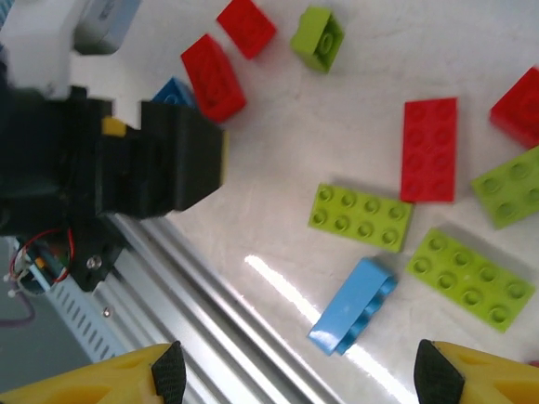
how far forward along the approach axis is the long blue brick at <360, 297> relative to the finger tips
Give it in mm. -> around 111 mm
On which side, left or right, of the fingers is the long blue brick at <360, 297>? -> right
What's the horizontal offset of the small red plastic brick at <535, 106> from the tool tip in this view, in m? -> right by 0.131 m
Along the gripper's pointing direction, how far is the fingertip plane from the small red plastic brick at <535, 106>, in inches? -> around 5.5 in
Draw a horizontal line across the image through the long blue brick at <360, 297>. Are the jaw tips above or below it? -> below
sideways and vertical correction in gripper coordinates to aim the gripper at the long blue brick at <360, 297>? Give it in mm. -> right by 38 mm / down by 65 mm
